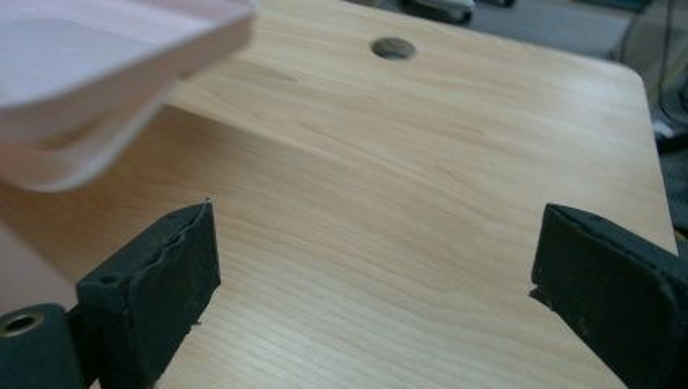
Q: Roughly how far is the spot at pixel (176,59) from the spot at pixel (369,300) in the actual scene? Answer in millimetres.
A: The distance is about 162 mm.
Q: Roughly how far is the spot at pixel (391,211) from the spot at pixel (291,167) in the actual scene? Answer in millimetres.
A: The distance is about 84 mm.
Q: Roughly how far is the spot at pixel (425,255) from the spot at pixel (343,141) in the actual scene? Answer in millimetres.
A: The distance is about 118 mm.
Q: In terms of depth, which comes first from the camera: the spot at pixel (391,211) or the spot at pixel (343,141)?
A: The nearer one is the spot at pixel (391,211).
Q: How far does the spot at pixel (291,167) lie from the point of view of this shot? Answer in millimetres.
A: 271 mm from the camera.
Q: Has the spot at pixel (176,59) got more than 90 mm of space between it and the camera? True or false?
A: True
